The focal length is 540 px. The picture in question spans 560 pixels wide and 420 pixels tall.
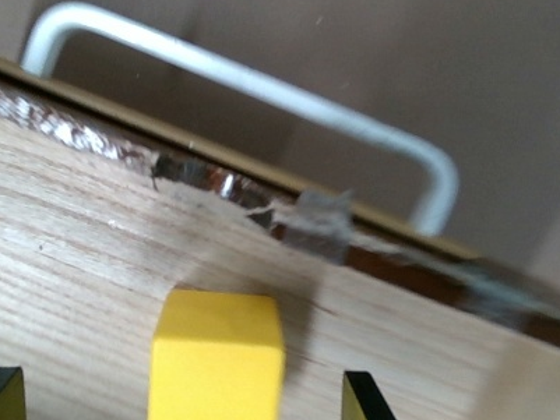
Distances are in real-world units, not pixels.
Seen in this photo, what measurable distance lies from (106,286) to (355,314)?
0.378 ft

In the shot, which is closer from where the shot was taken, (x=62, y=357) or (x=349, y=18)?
(x=62, y=357)

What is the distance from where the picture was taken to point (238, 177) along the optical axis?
0.182 meters

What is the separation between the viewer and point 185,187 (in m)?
0.182

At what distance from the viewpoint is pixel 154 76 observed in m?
0.335

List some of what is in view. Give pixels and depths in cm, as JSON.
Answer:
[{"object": "block", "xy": [217, 374], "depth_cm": 19.6}]

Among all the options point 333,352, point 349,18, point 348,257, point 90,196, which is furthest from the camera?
point 349,18

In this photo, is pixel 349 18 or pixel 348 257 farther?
pixel 349 18

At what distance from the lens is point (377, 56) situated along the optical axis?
0.338 m

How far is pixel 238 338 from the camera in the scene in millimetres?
200

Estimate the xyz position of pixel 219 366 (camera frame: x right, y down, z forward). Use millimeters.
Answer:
(-22, 56, 195)

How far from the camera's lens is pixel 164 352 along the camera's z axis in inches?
7.58

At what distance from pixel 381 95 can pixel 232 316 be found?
18.9 cm

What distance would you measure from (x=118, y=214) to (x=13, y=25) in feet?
0.571

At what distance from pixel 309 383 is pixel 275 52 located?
195 mm

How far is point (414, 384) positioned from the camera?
0.266 meters

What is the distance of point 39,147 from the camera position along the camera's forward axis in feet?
0.743

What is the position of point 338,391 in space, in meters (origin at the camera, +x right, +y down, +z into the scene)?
(0.027, 0.086, 0.264)
